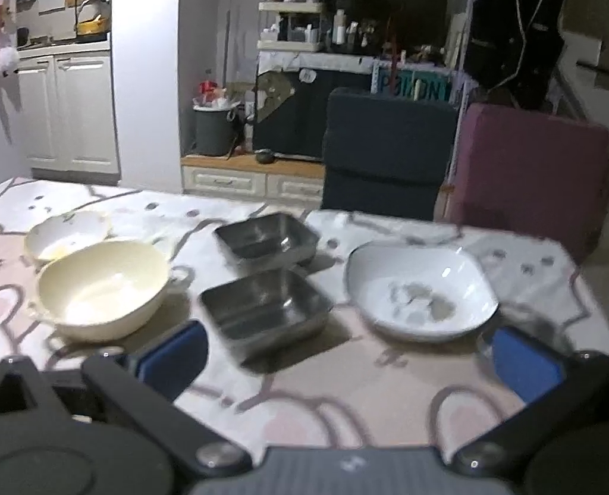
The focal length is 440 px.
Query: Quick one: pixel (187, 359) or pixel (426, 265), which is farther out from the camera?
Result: Pixel (426, 265).
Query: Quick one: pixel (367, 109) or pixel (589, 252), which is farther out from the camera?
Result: Pixel (589, 252).
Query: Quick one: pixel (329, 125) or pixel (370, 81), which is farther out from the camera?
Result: Pixel (370, 81).
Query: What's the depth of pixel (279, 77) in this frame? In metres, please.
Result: 2.17 m.
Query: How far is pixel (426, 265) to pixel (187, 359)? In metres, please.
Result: 0.54 m.
